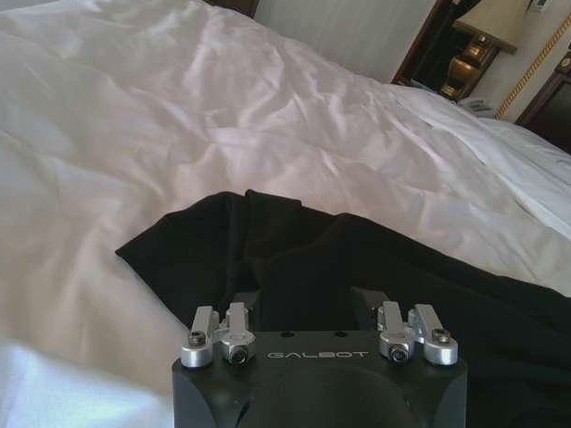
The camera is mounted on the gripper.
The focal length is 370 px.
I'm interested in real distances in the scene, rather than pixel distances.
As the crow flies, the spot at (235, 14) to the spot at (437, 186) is 111 centimetres.
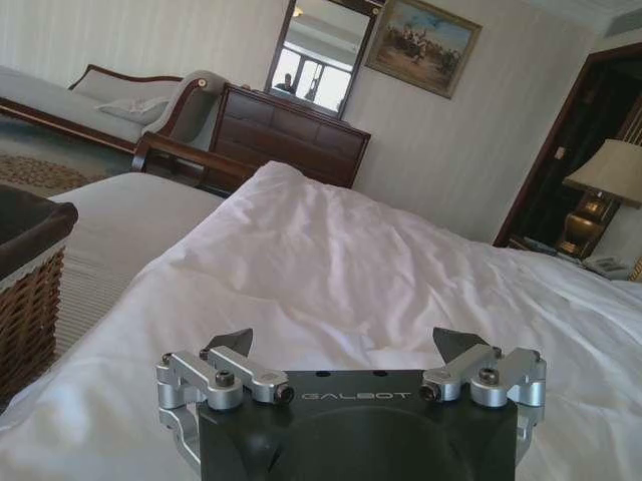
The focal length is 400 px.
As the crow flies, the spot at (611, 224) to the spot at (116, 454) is 303 centimetres.
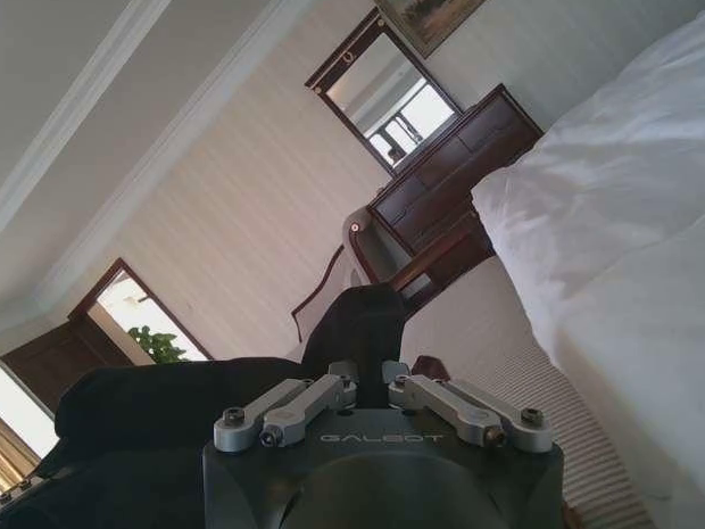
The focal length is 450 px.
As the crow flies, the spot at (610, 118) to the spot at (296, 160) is 288 centimetres.
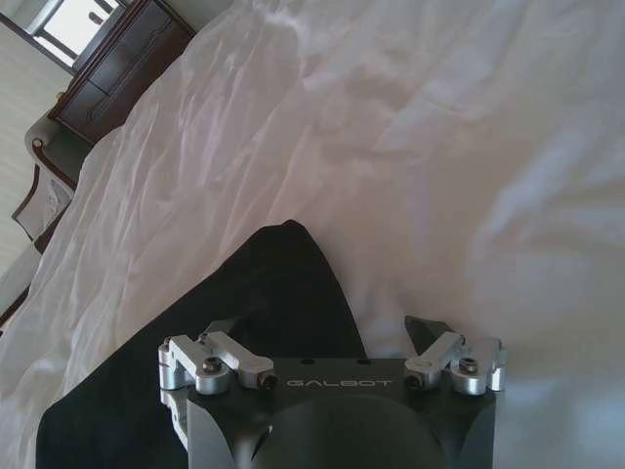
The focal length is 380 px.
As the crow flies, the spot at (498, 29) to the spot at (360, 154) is 13 centimetres.
